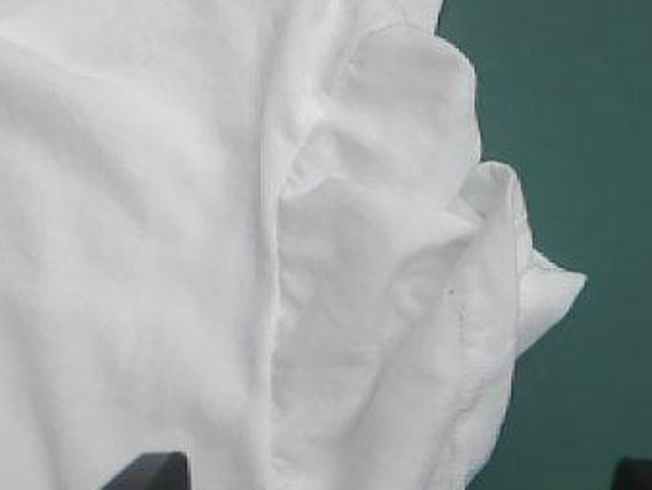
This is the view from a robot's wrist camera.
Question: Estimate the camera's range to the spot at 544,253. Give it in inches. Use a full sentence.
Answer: Measured from the camera, the spot at 544,253 is 12.8 inches away.

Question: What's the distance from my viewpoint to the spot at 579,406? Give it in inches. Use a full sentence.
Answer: From the look of it, the spot at 579,406 is 12.5 inches from the camera.

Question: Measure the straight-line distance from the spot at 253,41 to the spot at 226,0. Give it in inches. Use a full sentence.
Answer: Measured in 3D, the distance from the spot at 253,41 to the spot at 226,0 is 0.7 inches.

